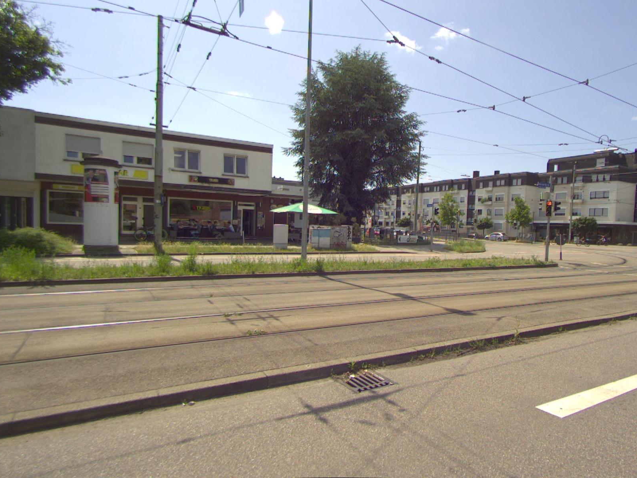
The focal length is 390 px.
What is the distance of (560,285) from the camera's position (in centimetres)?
1037

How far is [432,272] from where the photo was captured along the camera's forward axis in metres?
12.4

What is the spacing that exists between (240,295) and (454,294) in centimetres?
465

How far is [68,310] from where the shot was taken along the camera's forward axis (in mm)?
6271

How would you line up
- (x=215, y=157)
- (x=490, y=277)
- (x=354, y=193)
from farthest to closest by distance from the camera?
(x=354, y=193)
(x=215, y=157)
(x=490, y=277)

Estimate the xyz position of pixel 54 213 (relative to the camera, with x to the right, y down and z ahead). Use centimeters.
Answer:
(-1627, -151, 2527)

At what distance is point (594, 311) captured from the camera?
23.5 feet

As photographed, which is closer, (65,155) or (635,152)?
(65,155)

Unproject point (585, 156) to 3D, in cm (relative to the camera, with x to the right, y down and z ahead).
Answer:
(4816, -1435, 6803)

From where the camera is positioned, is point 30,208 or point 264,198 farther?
point 264,198

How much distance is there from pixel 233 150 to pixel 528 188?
211ft

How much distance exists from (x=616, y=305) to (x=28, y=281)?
12.1 m

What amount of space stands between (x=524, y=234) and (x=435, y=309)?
69.4m

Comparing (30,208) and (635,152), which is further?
(635,152)

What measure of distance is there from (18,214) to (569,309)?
1137 inches

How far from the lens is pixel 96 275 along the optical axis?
9.24 meters

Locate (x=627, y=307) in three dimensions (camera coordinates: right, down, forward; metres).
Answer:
(6.22, 1.33, 7.52)

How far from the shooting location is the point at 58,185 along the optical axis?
25238 mm

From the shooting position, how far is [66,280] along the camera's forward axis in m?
8.81

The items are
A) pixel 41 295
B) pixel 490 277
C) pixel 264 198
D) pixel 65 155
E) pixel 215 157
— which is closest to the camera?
pixel 41 295

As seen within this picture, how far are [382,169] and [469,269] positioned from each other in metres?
25.1

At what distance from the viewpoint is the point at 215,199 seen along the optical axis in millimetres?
34390

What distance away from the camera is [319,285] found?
30.7ft
